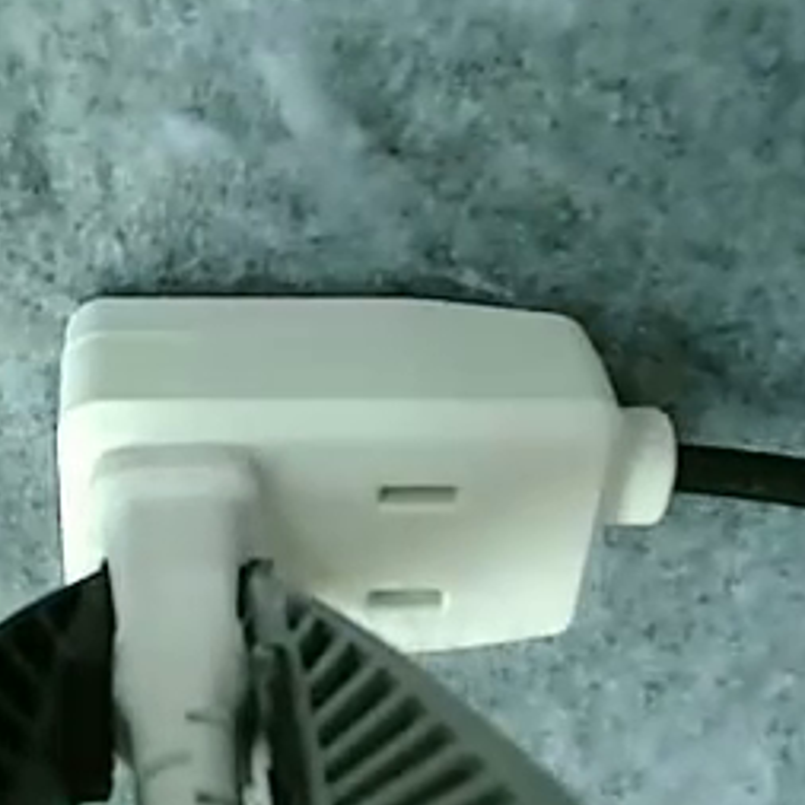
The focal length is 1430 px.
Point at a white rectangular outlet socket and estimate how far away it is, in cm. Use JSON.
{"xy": [415, 399], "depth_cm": 12.5}
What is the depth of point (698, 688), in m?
0.155
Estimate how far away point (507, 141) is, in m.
0.127
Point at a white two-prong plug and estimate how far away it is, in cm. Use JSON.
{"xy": [173, 517], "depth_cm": 12.4}
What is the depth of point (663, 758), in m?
0.159
